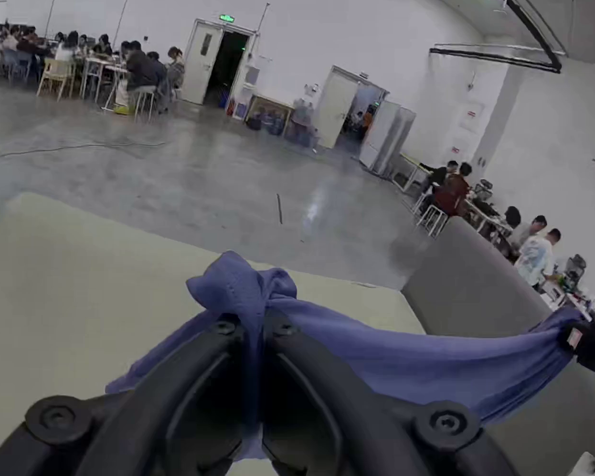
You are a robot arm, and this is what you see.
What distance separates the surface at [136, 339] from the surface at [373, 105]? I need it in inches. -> 306.4 inches
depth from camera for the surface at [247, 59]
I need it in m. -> 5.369 metres
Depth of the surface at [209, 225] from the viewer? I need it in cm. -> 211.2 centimetres
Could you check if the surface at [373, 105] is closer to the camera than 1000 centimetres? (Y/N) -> Y
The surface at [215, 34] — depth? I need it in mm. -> 4963 millimetres
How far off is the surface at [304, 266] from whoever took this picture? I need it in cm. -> 219.6 centimetres
